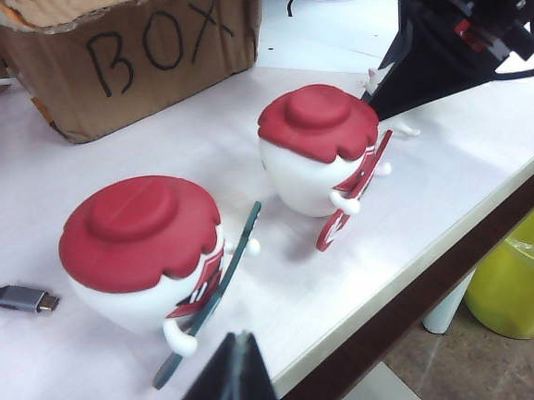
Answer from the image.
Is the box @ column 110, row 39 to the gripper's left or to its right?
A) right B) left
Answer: B
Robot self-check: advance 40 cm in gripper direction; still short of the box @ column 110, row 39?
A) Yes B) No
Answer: B
